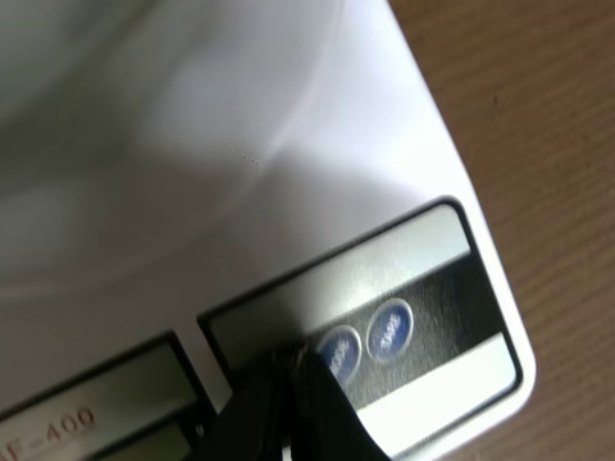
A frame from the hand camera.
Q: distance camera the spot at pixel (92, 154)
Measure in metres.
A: about 0.090 metres
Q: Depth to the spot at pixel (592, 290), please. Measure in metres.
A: about 0.134 metres
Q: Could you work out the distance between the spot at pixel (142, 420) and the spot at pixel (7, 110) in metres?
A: about 0.077 metres
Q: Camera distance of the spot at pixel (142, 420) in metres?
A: about 0.091 metres
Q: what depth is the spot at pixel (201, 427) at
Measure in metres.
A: about 0.094 metres
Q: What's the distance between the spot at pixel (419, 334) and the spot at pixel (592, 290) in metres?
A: about 0.069 metres
